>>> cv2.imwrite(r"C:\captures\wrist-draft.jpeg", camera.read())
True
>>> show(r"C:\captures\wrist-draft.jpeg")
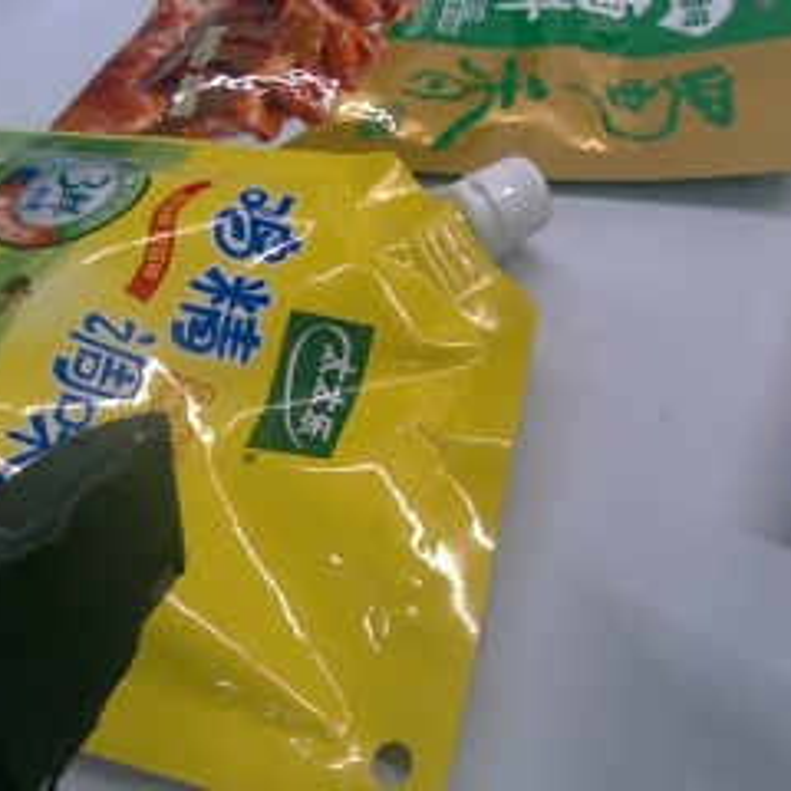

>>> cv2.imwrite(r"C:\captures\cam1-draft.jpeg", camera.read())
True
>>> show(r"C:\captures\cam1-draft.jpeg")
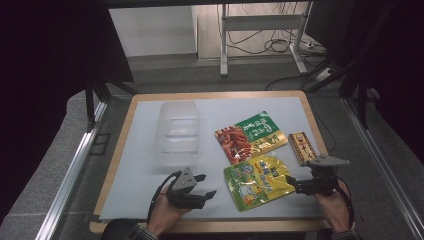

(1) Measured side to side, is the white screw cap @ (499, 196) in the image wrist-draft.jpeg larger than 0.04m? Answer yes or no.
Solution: No
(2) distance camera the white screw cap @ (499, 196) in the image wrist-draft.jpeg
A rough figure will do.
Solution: The white screw cap @ (499, 196) in the image wrist-draft.jpeg sits about 0.17m away.
